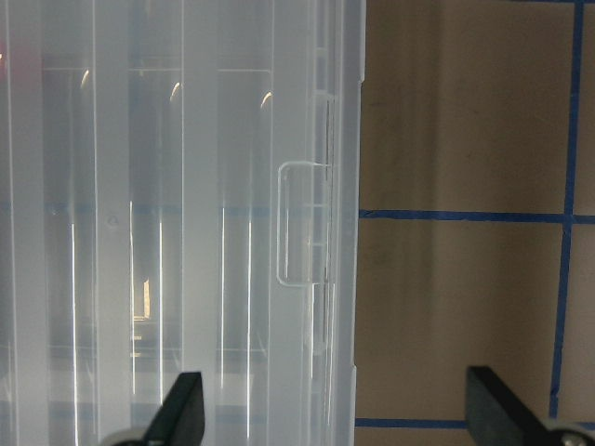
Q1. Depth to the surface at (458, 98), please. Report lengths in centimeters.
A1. 46.7cm

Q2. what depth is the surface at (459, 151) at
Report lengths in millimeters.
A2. 471mm

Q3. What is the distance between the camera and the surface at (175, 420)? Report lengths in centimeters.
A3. 11.5cm

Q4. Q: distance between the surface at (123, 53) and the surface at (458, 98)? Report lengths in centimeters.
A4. 33.9cm

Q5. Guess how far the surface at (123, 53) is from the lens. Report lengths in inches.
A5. 14.5in

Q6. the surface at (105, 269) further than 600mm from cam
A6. nope

